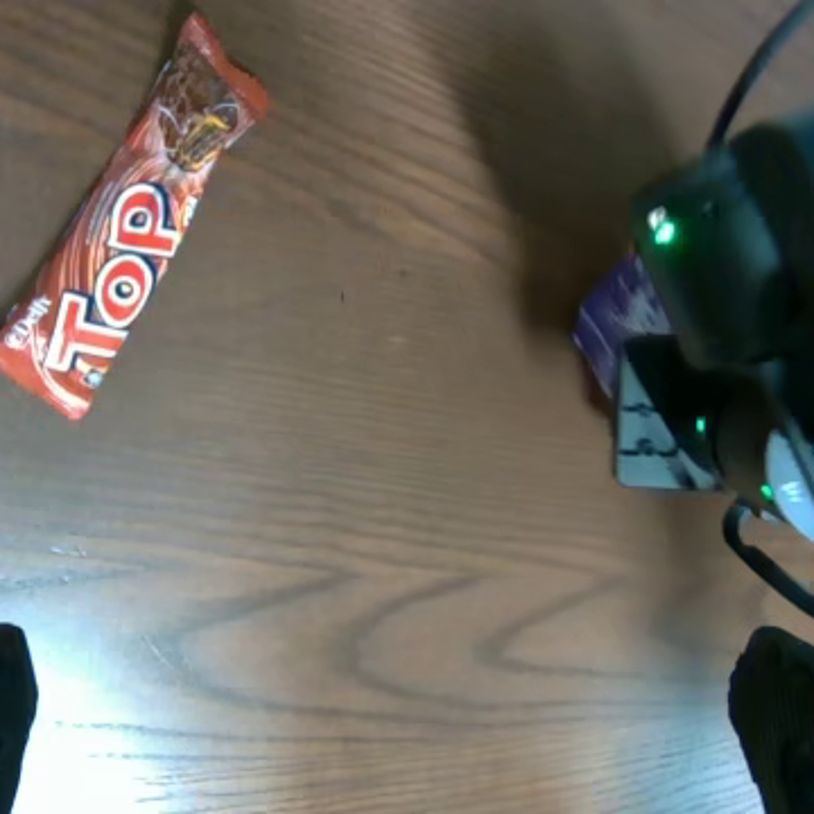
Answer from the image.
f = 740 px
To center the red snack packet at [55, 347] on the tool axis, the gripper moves 13 cm to the left and 4 cm down.
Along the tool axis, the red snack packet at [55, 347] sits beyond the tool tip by 21 cm.
